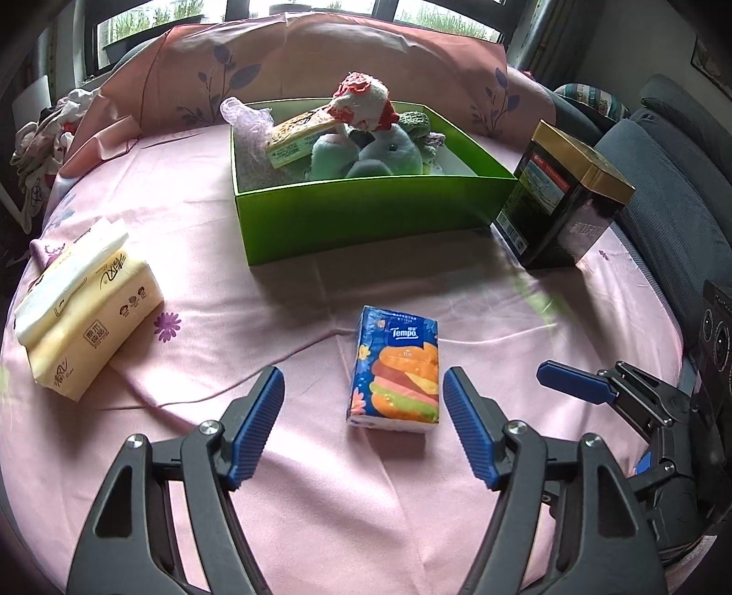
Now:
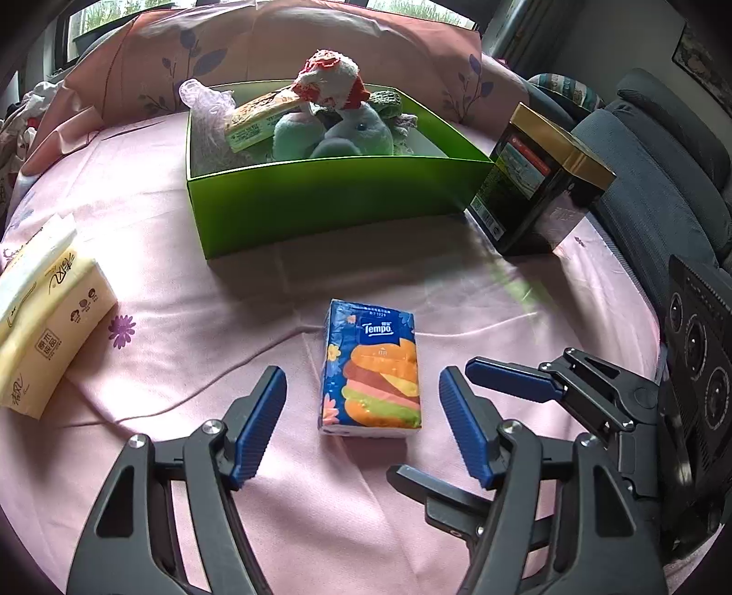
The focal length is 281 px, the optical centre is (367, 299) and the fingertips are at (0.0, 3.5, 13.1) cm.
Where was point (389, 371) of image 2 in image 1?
[412, 371]
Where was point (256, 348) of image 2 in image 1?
[294, 347]
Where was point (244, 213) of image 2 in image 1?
[286, 225]
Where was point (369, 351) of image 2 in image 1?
[396, 352]
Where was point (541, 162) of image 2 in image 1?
[561, 179]
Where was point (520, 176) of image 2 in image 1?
[542, 192]
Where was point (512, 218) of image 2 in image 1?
[535, 233]
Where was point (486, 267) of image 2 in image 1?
[508, 280]
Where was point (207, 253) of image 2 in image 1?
[250, 260]
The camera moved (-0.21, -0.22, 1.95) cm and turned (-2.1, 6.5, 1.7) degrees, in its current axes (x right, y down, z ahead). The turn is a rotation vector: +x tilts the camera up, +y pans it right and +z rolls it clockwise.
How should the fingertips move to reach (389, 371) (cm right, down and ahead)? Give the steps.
Match in image 1: (412, 371)
Lens distortion: too large to triangulate
Estimated depth: about 14.0 cm
Right of the camera = (x - centre x) * depth / focal length = (389 - 367) * 14.0 / 281 = 1.1 cm
Down from the camera = (y - centre y) * depth / focal length = (371 - 299) * 14.0 / 281 = 3.6 cm
Offset = (right, down, depth) - fingertips = (1.1, 3.6, 14.0) - (0.0, 3.5, 13.1) = (1.1, 0.1, 0.9) cm
Between the fingers? maybe
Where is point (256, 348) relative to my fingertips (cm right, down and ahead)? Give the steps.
Match in image 1: (294, 347)
Lens distortion: small
Without the rotation = (294, 347) rotated by (2.1, -6.5, -1.7) degrees = (261, 341)
Disparity in y = 341 - 348 = -7 px, too small to triangulate
Estimated depth: about 15.6 cm
Right of the camera: about -6.6 cm
Down from the camera: about 2.9 cm
Offset = (right, down, depth) - fingertips = (-6.6, 2.9, 15.6) - (0.0, 3.5, 13.1) = (-6.6, -0.6, 2.5) cm
Between the fingers? no
